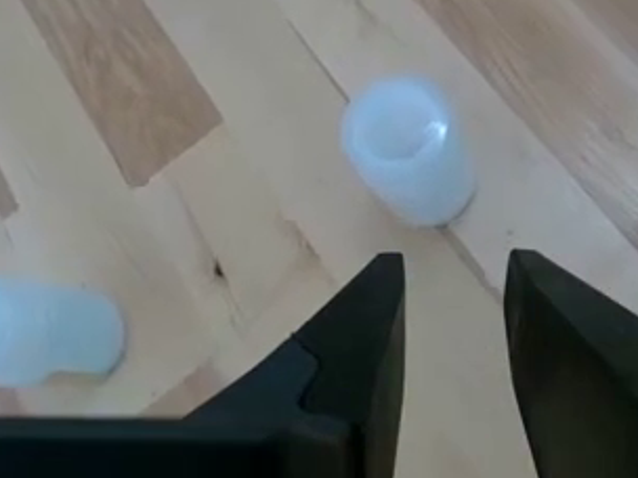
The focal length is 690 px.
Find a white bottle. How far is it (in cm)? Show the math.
Location: (13, 330)
Edges: (19, 385), (26, 282)
Apparent span = sqrt((26 - 19)^2 + (385 - 282)^2) = 103 px
Real span ≈ 3.2 cm
Depth = focal length * real span / apparent span = 690 * 3.2 / 103 = 21.4 cm
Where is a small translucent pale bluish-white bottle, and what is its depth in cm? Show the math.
Location: (406, 147)
Edges: (366, 182), (456, 124)
Apparent span = sqrt((456 - 366)^2 + (182 - 124)^2) = 107 px
Real span ≈ 3.0 cm
Depth = focal length * real span / apparent span = 690 * 3.0 / 107 = 19.3 cm
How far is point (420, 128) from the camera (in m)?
0.189
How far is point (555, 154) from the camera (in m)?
0.242
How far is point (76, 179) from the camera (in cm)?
27.9
